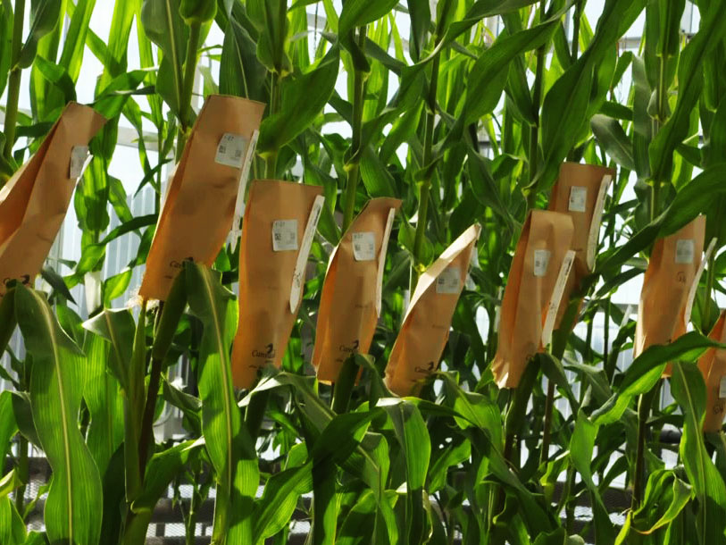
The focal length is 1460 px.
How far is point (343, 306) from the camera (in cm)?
260.6
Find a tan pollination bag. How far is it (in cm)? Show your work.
Pixel: (272, 272)
Opposite edges: (249, 387), (289, 181)
Apparent size = sqrt((289 - 249)**2 + (387 - 181)**2) = 210 px
Actual size ~ 35.5 cm
Depth = focal length * actual size / apparent size = 1460 * 35.5 / 210 = 246.8 cm
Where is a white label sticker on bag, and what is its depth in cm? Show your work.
Pixel: (241, 193)
Opposite edges: (230, 250), (254, 131)
Apparent size = sqrt((254 - 230)**2 + (250 - 131)**2) = 121 px
Actual size ~ 20.0 cm
Depth = focal length * actual size / apparent size = 1460 * 20.0 / 121 = 241.3 cm
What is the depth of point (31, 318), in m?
2.24
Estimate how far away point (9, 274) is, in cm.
228.3
